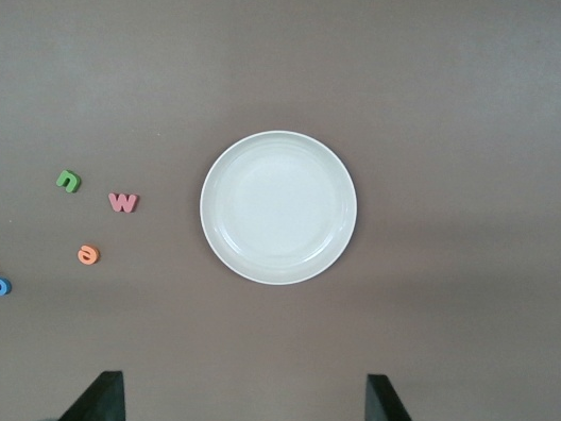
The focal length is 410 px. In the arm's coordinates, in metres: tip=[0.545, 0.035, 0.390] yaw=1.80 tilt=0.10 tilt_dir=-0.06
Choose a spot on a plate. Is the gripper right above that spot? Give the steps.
Plate: pixel (278, 205)
Spot straight below the gripper: (272, 217)
Error right in the picture ~ 0.009 m
Error up in the picture ~ 0.015 m
Picture right, in the arm's axes = (cos(yaw), sin(yaw)) = (cos(1.80), sin(1.80)) = (-0.227, 0.974)
Picture up, in the arm's axes = (-sin(yaw), cos(yaw)) = (-0.974, -0.227)
Move = error right * picture right + error up * picture up = 0.009 * (-0.227, 0.974) + 0.015 * (-0.974, -0.227) = (-0.017, 0.005) m
Goal = tip + move = (0.545, 0.035) + (-0.017, 0.005) = (0.528, 0.040) m
Length of the move = sqrt((-0.017)**2 + 0.005**2) = 0.018 m
Lined up (within 0.02 m)? 0.018 < 0.02, so yes
